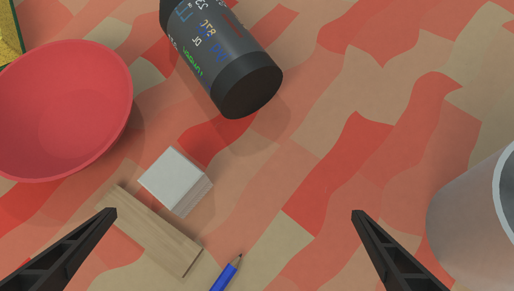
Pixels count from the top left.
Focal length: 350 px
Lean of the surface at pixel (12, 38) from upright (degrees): 0
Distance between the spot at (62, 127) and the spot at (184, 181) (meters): 0.131
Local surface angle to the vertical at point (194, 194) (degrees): 0
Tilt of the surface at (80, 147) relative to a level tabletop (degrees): 0
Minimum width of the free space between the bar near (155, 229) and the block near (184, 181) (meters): 0.008
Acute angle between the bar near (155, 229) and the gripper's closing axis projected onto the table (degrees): 34
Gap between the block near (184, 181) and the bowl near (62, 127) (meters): 0.032
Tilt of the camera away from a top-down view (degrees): 23
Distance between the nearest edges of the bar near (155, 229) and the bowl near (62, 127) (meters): 0.020
